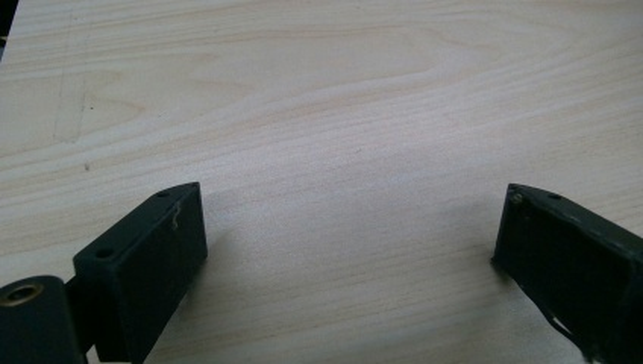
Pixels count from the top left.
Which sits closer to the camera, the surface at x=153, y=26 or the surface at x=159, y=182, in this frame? the surface at x=159, y=182
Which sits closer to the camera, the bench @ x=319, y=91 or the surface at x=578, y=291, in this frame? the surface at x=578, y=291
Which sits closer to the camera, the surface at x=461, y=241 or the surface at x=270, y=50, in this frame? the surface at x=461, y=241
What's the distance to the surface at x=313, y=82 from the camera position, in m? around 0.142m
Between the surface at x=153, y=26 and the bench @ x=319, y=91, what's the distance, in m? around 0.089m
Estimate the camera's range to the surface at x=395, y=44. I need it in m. around 0.152m
